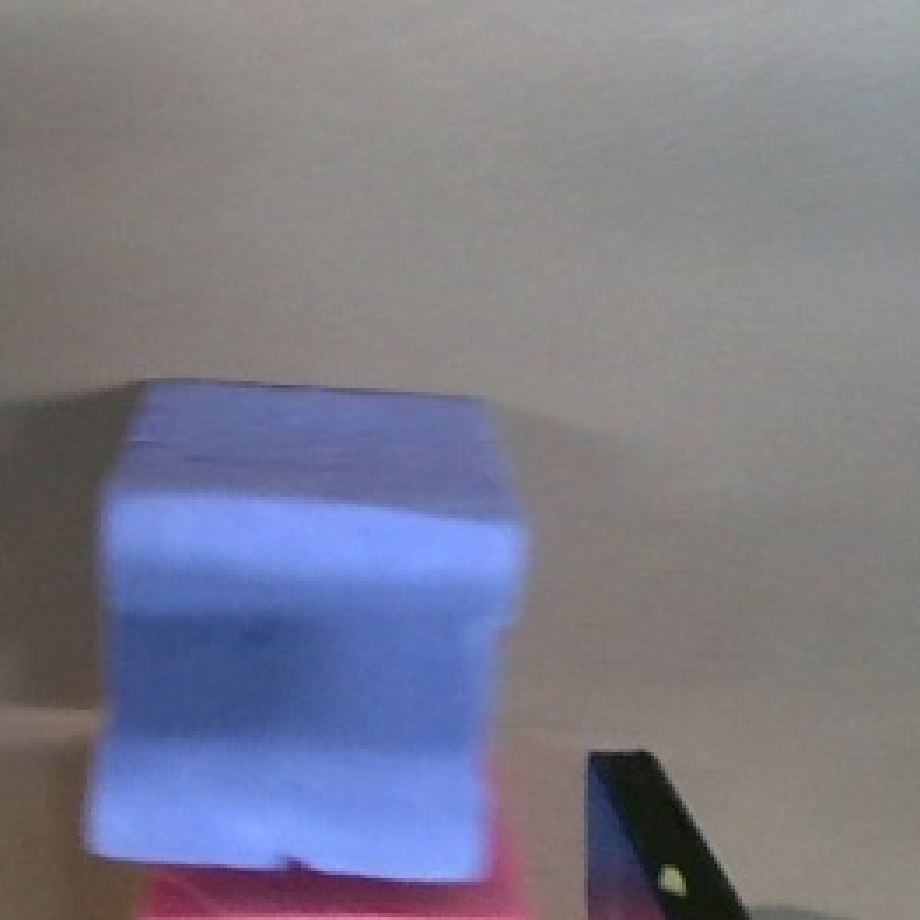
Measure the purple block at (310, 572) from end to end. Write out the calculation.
Physical size ≈ 7.8 cm
Opposite edges: (290, 861), (324, 390)
Apparent size = √((324 - 290)² + (861 - 390)²) = 472 px
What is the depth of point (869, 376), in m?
0.24
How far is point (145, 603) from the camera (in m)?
0.19
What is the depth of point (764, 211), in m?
0.24
